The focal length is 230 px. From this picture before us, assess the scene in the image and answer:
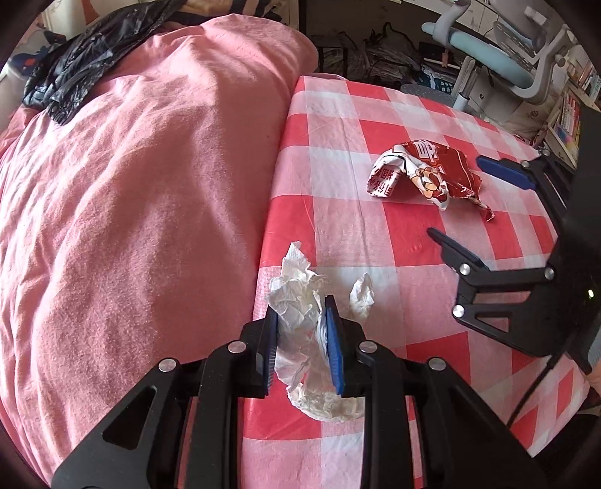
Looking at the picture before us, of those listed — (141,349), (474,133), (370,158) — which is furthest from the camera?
(474,133)

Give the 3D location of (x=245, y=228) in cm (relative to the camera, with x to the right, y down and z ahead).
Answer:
(-3.5, -1.1, 15.0)

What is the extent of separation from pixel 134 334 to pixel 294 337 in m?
0.083

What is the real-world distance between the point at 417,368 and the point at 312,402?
0.056 meters

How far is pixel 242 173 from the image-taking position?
0.526 ft

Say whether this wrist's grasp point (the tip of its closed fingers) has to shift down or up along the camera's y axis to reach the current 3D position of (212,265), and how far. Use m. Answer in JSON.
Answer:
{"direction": "up", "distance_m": 0.022}

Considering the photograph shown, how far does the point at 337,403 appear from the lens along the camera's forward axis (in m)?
0.097

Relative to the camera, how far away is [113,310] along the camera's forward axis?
0.090 meters

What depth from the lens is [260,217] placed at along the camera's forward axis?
0.161 metres

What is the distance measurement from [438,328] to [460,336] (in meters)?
0.022

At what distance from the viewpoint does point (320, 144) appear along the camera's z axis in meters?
0.196

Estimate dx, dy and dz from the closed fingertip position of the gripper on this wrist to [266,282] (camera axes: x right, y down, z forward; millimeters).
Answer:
(-19, -11, 10)

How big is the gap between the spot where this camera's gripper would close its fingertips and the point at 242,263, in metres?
0.044

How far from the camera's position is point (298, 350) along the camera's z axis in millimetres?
103

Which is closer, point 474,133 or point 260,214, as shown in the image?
point 260,214

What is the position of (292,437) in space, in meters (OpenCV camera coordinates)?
(-0.004, 0.112, 0.100)

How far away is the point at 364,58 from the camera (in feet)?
2.959

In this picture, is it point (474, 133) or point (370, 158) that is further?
point (474, 133)

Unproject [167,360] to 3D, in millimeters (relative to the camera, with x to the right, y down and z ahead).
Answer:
(-47, 41, 65)

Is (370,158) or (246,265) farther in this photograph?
(370,158)

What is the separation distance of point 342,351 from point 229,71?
0.904 feet

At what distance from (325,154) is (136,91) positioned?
225 mm

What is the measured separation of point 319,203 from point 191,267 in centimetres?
9.9

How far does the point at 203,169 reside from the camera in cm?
14.6

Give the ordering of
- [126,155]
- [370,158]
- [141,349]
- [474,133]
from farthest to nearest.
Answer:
[474,133]
[370,158]
[126,155]
[141,349]

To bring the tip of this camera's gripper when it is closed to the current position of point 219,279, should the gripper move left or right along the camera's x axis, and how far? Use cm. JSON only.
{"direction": "left", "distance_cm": 4.7}

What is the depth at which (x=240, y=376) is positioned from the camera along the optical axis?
0.220 feet
